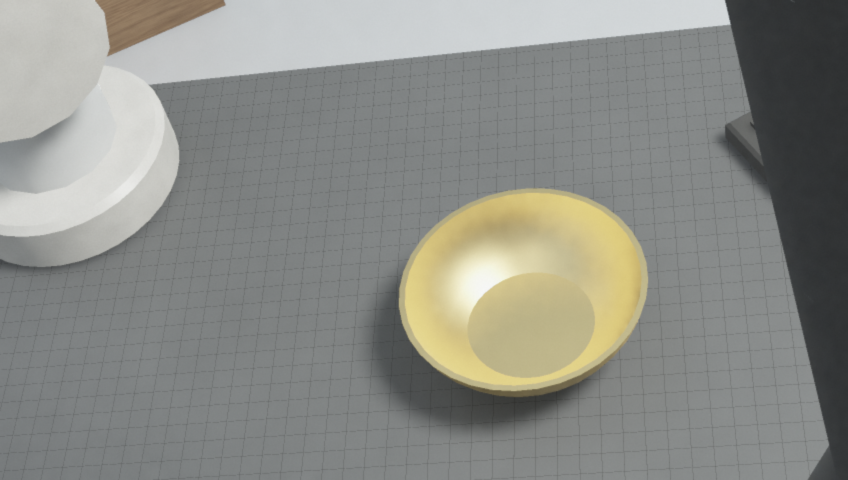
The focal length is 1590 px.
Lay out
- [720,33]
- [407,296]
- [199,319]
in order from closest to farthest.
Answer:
[407,296], [199,319], [720,33]

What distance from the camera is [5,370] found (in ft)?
2.750

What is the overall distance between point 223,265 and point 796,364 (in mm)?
305

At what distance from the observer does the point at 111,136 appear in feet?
2.880

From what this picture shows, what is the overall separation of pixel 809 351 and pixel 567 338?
31.5cm

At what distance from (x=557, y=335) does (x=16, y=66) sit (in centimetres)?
29.6

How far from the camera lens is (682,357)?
766 mm

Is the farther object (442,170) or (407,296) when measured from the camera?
(442,170)

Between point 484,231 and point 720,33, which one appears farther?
point 720,33

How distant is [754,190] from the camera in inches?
32.29

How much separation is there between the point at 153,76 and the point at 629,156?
1.154 meters

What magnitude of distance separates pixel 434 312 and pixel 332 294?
0.218 feet

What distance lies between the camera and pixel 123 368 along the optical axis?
82.5 centimetres

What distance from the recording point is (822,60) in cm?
36.0

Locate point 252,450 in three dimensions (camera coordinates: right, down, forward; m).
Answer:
(-0.084, 0.103, 0.778)

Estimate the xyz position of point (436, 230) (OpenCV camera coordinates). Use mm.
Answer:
(6, -5, 795)

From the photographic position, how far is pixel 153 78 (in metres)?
1.907

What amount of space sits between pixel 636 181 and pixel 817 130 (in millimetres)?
460

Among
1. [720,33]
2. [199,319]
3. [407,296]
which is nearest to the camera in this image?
[407,296]

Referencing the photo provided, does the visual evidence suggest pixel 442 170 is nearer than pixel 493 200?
No

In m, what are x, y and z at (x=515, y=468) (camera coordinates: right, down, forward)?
(0.043, 0.107, 0.745)

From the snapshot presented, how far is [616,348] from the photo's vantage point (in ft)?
2.400

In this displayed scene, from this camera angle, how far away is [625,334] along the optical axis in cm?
73.5
